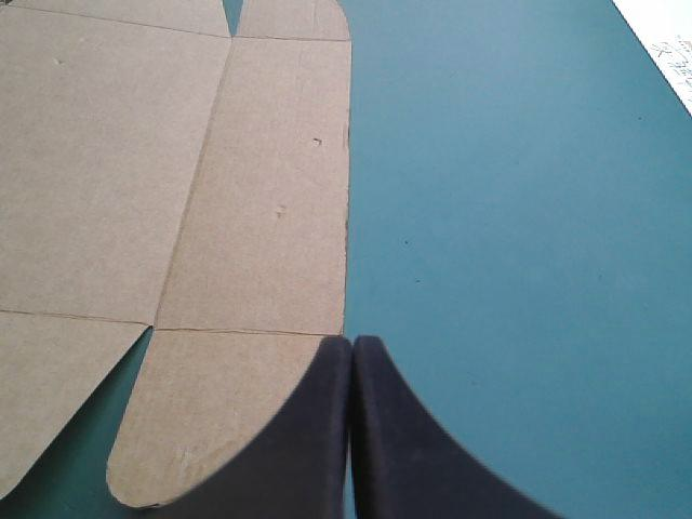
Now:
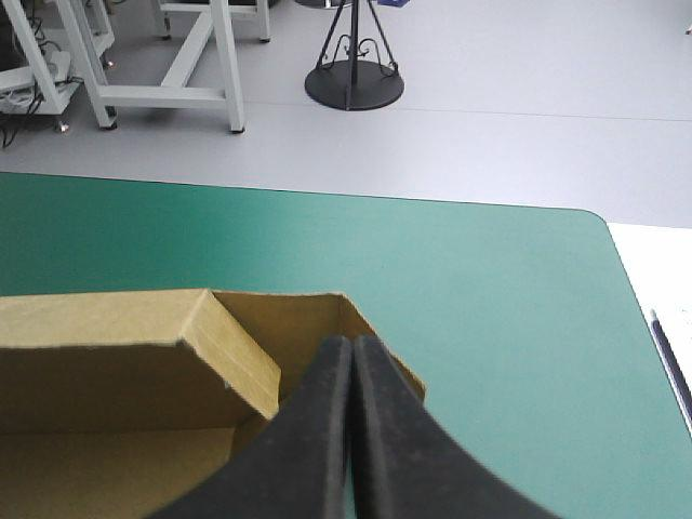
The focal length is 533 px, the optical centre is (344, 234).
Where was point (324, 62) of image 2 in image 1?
out of view
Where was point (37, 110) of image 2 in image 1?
out of view
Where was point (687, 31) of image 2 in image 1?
out of view
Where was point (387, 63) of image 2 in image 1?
out of view
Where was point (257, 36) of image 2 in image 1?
out of view
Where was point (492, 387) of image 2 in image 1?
[415, 27]
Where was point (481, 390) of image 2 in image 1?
[402, 29]
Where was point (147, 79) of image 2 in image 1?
out of view
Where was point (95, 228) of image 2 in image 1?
out of view
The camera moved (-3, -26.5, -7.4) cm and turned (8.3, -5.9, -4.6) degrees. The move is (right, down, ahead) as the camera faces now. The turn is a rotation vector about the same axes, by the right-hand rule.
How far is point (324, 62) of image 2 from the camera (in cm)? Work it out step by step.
In image 1: out of view, so can't triangulate
Depth ≈ 317.9 cm
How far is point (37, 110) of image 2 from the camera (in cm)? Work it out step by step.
In image 1: out of view, so can't triangulate
Depth ≈ 246.9 cm
